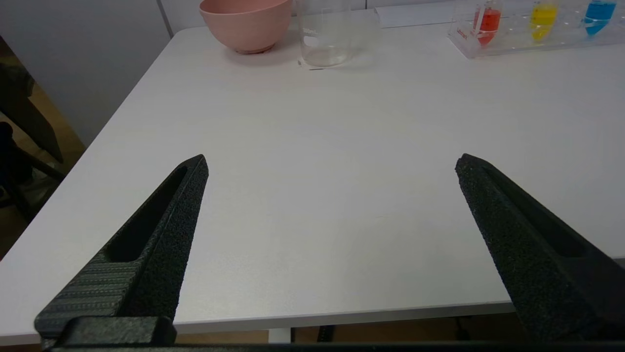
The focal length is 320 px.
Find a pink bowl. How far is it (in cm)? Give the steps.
Position in the image: (246, 22)
Opposite edges: (207, 26), (287, 26)
Size in pixels = 287 - 207 = 80 px
Real size: about 12.1 cm
Depth = focal length * real size / size in pixels = 320 * 12.1 / 80 = 48.4 cm
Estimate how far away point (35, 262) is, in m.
0.264
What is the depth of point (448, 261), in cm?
23.1
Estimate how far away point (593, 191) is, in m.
0.261
